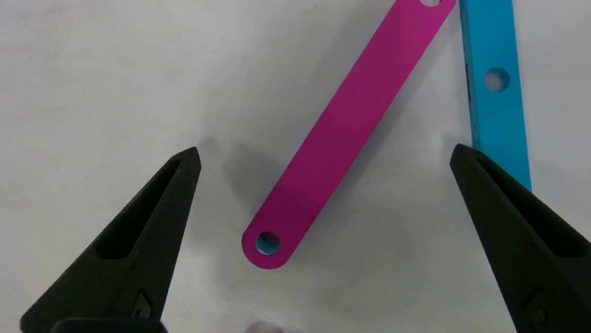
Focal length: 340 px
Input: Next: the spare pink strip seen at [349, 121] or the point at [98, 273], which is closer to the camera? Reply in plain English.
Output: In this photo, of the spare pink strip seen at [349, 121] and the point at [98, 273], the one closer to the camera is the point at [98, 273].
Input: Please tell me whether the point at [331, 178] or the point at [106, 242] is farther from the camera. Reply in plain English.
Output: In this photo, of the point at [331, 178] and the point at [106, 242], the more distant one is the point at [331, 178].
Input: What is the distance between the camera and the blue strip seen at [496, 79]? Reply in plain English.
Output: The z-distance from the camera to the blue strip seen at [496, 79] is 13 cm.
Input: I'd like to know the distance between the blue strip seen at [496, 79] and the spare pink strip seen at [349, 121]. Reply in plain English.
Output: The real-world distance between the blue strip seen at [496, 79] and the spare pink strip seen at [349, 121] is approximately 6 cm.
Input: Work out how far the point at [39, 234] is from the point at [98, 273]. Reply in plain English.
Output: The distance of the point at [39, 234] from the point at [98, 273] is about 9 cm.
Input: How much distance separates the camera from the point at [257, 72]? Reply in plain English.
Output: The z-distance from the camera to the point at [257, 72] is 14 cm.
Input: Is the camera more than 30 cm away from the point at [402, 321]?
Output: nope
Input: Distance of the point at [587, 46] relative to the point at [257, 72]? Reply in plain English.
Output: Going straight from the point at [257, 72] to the point at [587, 46] covers 14 cm.
